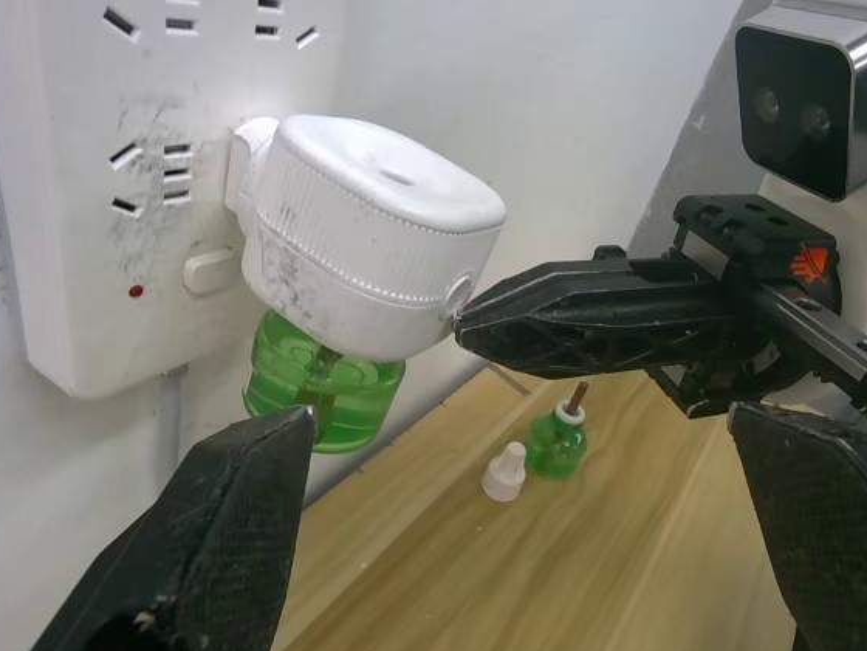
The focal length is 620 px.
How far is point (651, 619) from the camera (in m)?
0.375
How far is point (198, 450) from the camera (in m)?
0.077
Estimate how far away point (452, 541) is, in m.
0.379
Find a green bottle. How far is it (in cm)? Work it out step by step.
Pixel: (287, 355)
Opposite edges: (252, 365), (386, 416)
Size in the image = sqrt((386 - 252)^2 + (416 - 365)^2) = 143 px
Actual size ≈ 3.7 cm
Distance = focal length * actual size / size in the image = 620 * 3.7 / 143 = 16.0 cm
